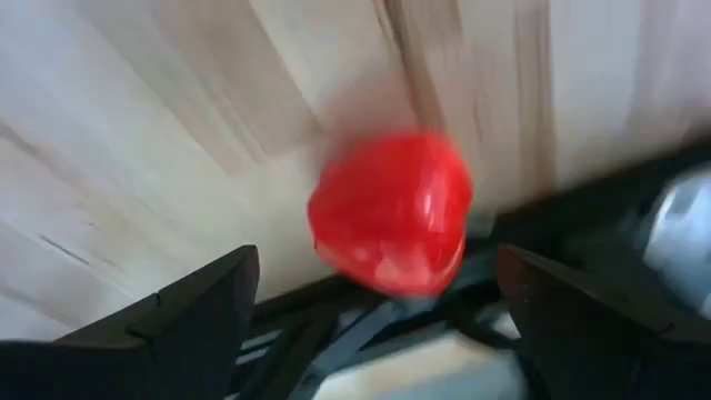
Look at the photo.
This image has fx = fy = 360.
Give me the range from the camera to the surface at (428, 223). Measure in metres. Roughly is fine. 0.13 metres.
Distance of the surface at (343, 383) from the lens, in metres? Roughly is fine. 0.28 metres.
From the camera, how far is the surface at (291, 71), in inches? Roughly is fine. 5 inches.
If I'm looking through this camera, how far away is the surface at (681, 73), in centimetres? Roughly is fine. 14 centimetres.
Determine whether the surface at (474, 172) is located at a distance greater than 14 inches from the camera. No.
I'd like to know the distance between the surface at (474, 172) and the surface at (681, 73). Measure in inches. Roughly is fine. 3 inches.
